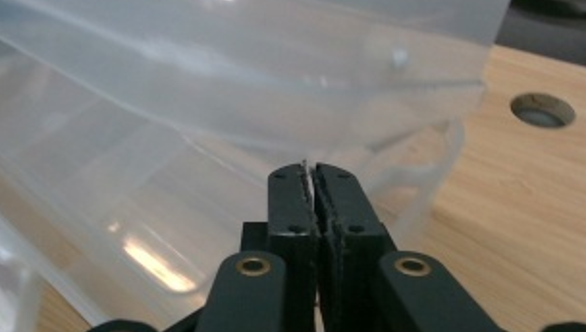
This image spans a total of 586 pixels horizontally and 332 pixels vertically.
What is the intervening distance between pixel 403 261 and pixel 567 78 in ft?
1.35

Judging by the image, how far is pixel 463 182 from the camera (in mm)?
316

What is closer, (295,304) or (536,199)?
(295,304)

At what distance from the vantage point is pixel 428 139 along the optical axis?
349mm

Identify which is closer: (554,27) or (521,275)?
(521,275)

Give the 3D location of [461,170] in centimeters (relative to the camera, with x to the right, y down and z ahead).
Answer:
(12.8, 0.4, 32.5)

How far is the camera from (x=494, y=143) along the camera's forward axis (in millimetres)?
343

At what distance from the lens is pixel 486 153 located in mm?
336

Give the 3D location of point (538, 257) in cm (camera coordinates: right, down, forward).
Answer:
(15.4, 5.8, 26.8)

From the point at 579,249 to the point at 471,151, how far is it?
0.332 feet

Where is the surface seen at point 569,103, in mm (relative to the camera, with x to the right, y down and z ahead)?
(239, -54, 373)

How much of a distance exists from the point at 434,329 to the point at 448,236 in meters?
0.24

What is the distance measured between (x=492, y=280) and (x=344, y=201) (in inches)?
8.28

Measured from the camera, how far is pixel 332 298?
0.270 ft

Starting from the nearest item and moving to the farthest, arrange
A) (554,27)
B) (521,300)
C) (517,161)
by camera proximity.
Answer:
(521,300) < (517,161) < (554,27)

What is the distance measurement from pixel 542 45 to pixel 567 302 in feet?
4.84

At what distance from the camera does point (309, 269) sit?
8.2cm

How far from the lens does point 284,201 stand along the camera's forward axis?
0.09 m

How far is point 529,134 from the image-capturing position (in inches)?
13.73

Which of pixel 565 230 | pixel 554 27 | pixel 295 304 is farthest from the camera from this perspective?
pixel 554 27

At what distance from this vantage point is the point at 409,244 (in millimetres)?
279

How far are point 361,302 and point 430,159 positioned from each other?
273mm

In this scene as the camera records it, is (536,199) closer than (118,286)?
No
